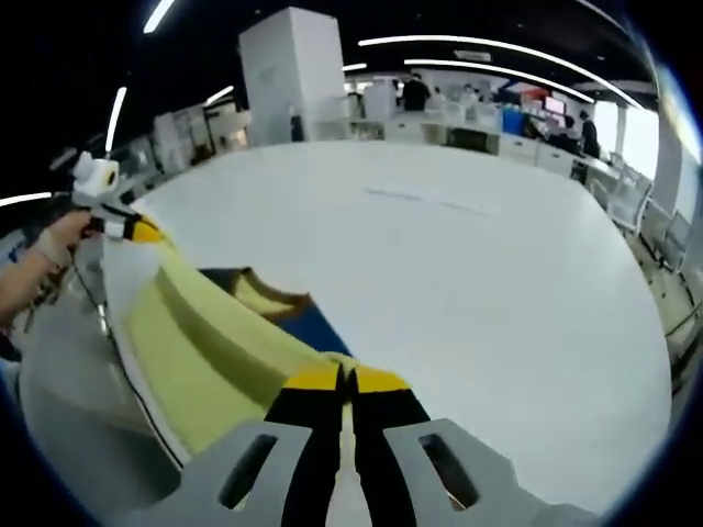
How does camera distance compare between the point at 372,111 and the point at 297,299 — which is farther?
the point at 372,111

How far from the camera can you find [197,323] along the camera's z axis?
0.219 metres

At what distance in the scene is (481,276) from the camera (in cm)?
27.0

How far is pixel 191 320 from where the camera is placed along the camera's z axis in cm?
22.8

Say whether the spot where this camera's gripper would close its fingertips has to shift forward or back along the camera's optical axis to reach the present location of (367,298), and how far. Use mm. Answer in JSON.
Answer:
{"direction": "forward", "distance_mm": 139}

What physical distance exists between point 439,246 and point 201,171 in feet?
4.795

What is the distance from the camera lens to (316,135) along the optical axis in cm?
261.7

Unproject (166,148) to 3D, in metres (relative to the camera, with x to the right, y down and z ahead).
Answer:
(-4.226, -2.674, 3.694)

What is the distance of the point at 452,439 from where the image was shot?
47 mm

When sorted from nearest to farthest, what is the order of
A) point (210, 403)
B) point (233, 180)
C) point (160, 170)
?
point (210, 403)
point (233, 180)
point (160, 170)

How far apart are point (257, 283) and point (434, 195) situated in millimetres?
391

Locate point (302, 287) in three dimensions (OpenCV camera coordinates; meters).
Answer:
(-0.058, 0.030, 0.292)

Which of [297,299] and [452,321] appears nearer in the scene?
[452,321]

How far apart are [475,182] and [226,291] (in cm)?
60.7

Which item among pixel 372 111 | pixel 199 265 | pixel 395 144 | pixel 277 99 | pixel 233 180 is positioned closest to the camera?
pixel 199 265

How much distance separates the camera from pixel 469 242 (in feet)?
1.077

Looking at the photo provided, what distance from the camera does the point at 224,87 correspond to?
3.843 meters

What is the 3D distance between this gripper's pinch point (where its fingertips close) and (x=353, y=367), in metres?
0.019

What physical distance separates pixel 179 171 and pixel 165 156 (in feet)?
1.895

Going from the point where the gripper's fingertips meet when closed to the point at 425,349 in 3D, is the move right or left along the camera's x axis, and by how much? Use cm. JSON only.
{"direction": "right", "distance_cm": 6.3}

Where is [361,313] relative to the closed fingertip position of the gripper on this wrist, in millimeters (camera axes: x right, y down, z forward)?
(4, -1, 122)

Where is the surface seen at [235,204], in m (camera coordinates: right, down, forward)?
(-0.303, -0.159, 0.565)

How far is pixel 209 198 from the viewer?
663 millimetres

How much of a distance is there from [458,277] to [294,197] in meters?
0.417

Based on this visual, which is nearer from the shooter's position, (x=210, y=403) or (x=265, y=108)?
(x=210, y=403)

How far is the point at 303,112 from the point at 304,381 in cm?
298.6

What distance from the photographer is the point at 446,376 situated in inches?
7.09
